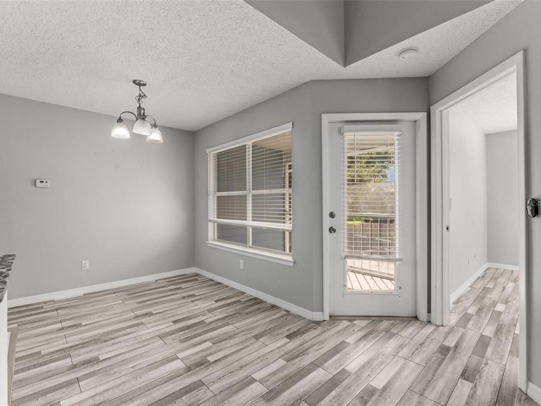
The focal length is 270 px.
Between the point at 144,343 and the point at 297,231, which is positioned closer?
the point at 144,343

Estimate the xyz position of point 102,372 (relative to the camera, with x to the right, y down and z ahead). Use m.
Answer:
(-1.24, 1.25, 1.96)

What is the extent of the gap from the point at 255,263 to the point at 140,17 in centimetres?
277

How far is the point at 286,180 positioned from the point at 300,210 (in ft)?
1.60

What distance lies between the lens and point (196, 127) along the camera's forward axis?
14.9 ft

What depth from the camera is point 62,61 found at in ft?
7.77

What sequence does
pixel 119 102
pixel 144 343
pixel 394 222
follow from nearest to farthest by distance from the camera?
pixel 144 343
pixel 394 222
pixel 119 102

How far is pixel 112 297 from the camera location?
3.47 m

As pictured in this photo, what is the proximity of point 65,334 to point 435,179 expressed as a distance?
3817 mm

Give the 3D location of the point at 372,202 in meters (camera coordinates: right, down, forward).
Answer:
(1.05, 0.00, 2.84)

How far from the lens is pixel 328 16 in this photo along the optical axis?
7.78 ft

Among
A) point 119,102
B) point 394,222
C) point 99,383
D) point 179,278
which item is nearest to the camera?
point 99,383

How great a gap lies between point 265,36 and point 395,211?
2.03m

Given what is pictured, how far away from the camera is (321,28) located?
2.29 m

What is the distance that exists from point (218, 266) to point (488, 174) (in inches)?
200

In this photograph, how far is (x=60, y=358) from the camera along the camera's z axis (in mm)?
2127

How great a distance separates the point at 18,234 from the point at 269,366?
130 inches

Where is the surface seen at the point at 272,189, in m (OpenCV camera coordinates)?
(0.02, -0.18, 3.50)

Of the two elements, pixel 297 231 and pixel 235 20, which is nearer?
pixel 235 20

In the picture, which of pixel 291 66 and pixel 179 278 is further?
pixel 179 278

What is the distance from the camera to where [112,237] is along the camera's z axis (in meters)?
3.87

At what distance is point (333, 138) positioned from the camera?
9.43 ft

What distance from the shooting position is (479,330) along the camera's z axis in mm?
2642
